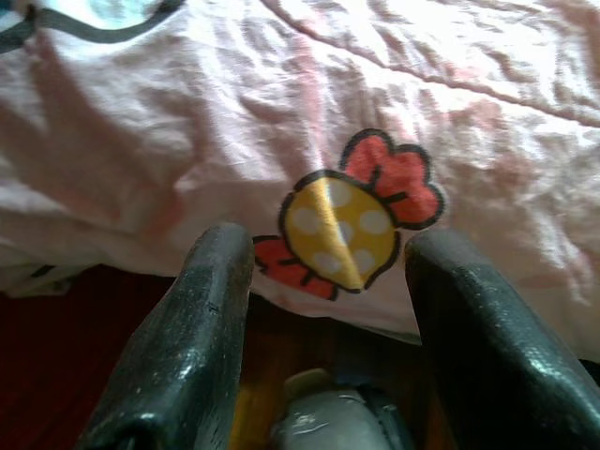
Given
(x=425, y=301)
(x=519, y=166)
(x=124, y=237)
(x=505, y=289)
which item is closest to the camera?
(x=505, y=289)

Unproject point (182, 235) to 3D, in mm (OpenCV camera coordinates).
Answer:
(-71, 7, 224)

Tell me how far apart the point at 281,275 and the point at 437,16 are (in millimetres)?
168

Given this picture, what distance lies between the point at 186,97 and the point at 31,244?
0.471ft

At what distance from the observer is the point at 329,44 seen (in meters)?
0.198

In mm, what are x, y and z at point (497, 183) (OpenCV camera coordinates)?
(97, -20, 186)

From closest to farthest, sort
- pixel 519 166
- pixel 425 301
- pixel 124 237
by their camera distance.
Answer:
pixel 425 301
pixel 519 166
pixel 124 237

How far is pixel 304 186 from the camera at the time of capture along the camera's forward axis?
0.194 meters

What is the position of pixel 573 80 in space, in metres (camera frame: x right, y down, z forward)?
(0.136, -0.072, 0.187)

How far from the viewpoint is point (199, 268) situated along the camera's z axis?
72 millimetres

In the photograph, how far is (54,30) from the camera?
19.8 cm

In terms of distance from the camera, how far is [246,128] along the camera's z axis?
0.627ft

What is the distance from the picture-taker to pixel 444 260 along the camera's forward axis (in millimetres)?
77

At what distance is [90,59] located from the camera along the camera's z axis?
196 mm

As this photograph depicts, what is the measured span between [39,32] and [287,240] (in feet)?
0.560

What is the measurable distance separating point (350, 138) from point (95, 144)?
13.7 cm

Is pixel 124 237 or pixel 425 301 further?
pixel 124 237

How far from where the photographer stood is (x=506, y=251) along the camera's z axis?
0.636ft

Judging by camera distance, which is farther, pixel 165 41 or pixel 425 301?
pixel 165 41

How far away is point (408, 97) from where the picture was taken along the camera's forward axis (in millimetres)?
191

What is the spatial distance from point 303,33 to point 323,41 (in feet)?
0.040

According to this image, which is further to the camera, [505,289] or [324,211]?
[324,211]

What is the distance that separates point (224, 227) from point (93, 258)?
0.652 feet
